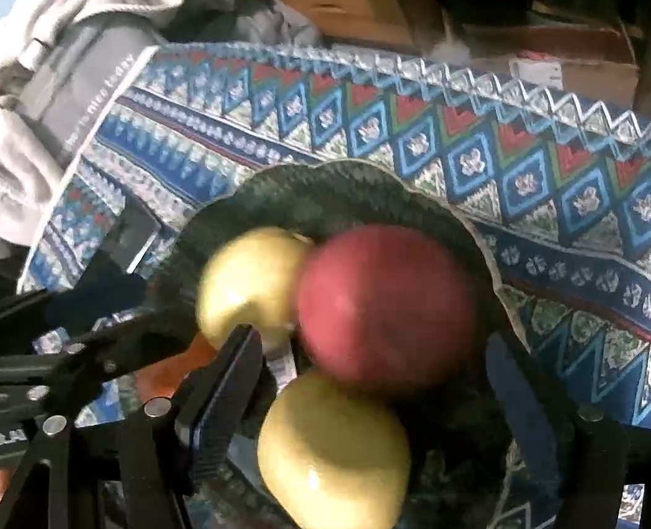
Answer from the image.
The yellow apple at pixel (330, 454) appears at a camera distance of 4.8 in.
Of the dark scalloped bowl at pixel (287, 182) and pixel (557, 373), the shallower in depth is pixel (557, 373).
In the real scene, the red apple at pixel (386, 305) and the dark scalloped bowl at pixel (287, 182) are separated by 4.3 in, point to point.
The Euclidean distance from pixel (557, 373) to pixel (590, 38) measures 22.2 in.
Comparing pixel (278, 326) and the red apple at pixel (386, 305), the more distant object is pixel (278, 326).
Pixel (61, 312) sits 6.4 in from the camera.
